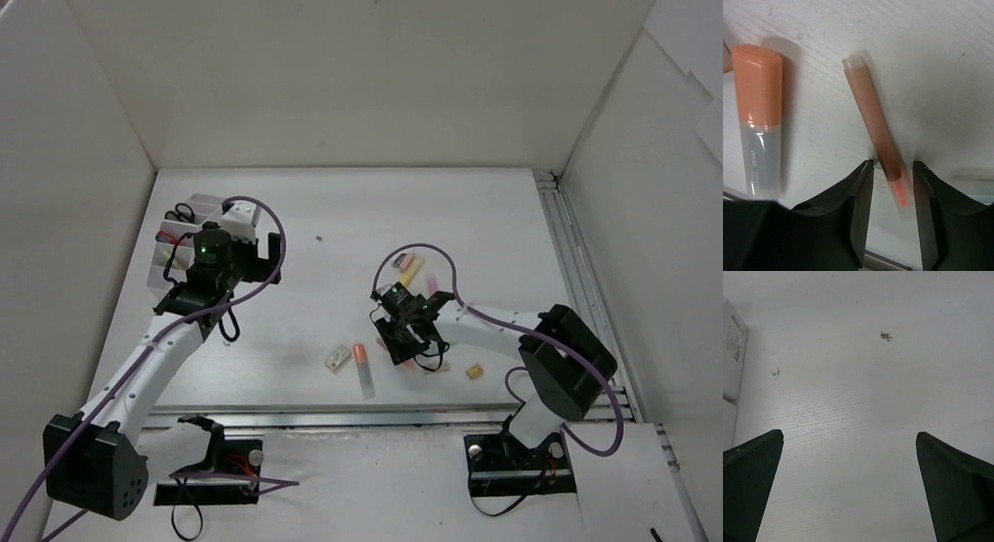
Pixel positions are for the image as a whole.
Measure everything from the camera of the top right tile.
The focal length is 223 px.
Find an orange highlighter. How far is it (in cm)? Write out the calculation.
Position in the image: (757, 112)
Edge pixels: (739, 122), (781, 122)
Span in the image = 781 - 739 = 42 px
Physical span ≈ 2.3 cm
Depth = focal length × physical span / span in the image = 223 × 2.3 / 42 = 12.2 cm
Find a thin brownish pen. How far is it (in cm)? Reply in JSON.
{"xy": [874, 112], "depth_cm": 12.8}
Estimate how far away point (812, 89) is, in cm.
12.9
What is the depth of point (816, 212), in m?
0.063
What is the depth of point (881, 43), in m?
0.112
